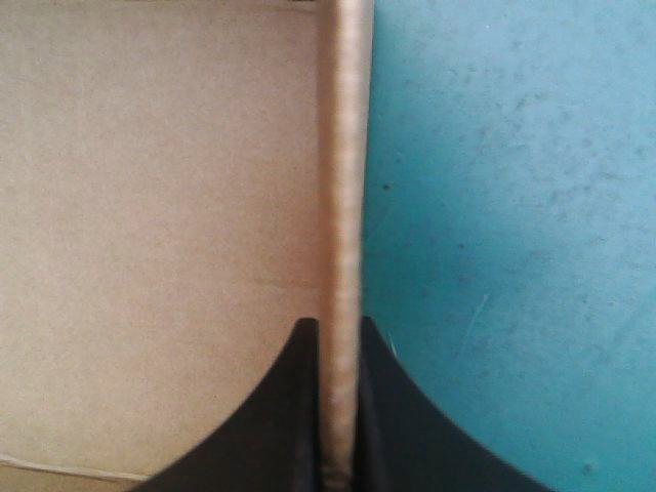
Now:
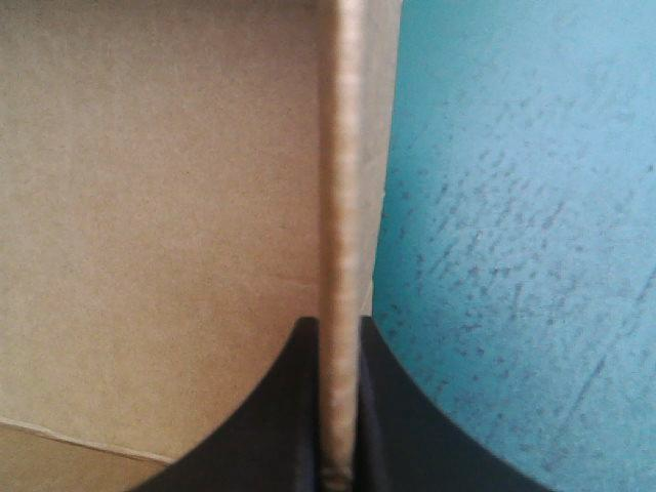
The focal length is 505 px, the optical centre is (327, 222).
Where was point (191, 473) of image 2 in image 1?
on the gripper
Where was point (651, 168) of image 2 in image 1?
out of view
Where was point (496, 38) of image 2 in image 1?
out of view
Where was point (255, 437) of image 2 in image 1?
on the gripper
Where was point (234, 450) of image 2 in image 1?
on the gripper
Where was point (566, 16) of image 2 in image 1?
out of view
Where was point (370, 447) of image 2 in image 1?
on the gripper
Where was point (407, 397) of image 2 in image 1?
on the gripper
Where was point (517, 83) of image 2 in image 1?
out of view
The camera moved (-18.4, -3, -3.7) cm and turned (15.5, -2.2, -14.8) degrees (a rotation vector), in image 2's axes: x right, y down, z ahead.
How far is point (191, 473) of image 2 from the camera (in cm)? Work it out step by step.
Same point in image 1: it moves with the camera, so can't triangulate
Depth by eye ≈ 6.2 cm
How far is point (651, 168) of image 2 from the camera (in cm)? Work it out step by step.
Same point in image 1: out of view, so can't triangulate
Depth by eye ≈ 23.2 cm
